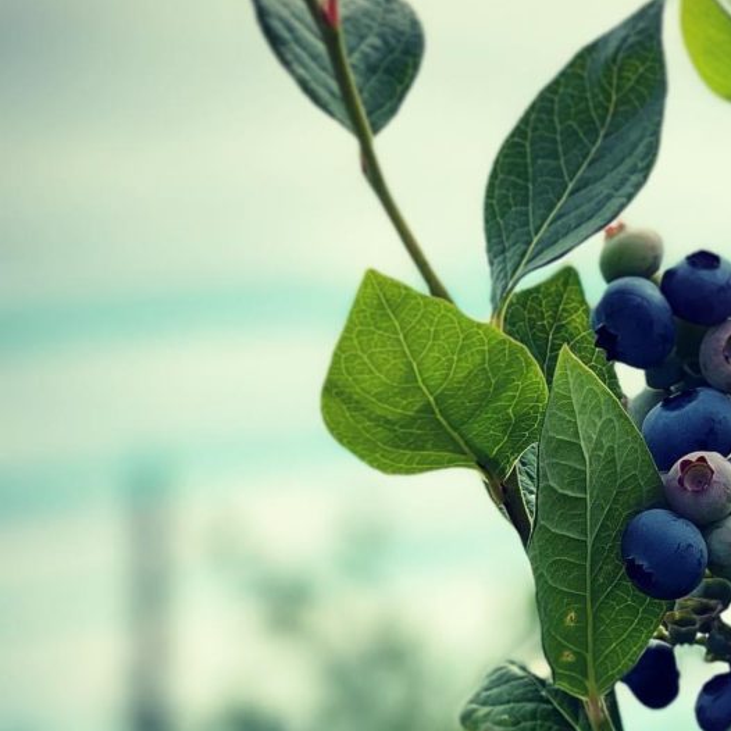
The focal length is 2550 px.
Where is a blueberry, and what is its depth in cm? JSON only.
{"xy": [692, 425], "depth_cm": 35.2}
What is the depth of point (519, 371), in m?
0.347
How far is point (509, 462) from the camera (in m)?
0.354
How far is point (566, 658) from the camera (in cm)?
34.8
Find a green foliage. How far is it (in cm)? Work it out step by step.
Pixel: (589, 532)
Opposite edges: (567, 348), (592, 695)
Size in the image = sqrt((592 - 567)^2 + (695 - 348)^2) = 348 px
Physical size ≈ 4.7 cm
Distance from the camera = focal length * physical size / size in the image = 2550 * 4.7 / 348 = 34.4 cm
